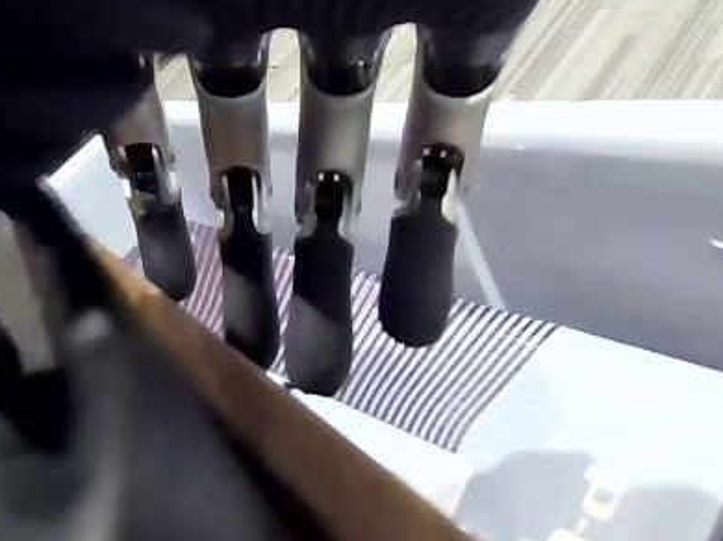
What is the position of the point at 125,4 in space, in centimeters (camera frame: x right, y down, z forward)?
(-2.0, -2.3, 4.8)

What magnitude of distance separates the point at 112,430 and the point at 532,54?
850mm

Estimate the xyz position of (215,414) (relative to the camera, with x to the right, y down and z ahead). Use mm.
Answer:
(-16, 16, 63)

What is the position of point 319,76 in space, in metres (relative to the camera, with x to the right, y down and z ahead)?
(-0.009, -0.039, 0.119)

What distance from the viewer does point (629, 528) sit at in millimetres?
141

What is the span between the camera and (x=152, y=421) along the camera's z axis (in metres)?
0.060

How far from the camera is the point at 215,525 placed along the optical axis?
5.3 centimetres

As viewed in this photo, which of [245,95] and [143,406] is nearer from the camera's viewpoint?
[143,406]

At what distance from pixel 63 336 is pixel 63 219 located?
0.074 feet

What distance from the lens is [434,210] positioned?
13.6 centimetres

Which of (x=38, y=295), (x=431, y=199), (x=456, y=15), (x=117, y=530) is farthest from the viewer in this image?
(x=431, y=199)

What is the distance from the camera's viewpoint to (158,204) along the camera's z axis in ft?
0.380

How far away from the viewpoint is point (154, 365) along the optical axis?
6.7 centimetres

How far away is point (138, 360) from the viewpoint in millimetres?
67

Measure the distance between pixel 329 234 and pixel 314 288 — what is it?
1.3 cm

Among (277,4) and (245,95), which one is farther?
(245,95)

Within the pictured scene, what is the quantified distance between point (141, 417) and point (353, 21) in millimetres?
60

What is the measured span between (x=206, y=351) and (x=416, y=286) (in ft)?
0.246

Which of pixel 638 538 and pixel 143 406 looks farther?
pixel 638 538

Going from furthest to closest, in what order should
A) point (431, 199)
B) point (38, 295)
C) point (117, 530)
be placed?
point (431, 199) > point (38, 295) > point (117, 530)

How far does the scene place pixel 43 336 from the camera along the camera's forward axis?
0.224 ft

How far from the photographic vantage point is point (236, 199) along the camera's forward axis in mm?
133

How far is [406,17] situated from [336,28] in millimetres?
14
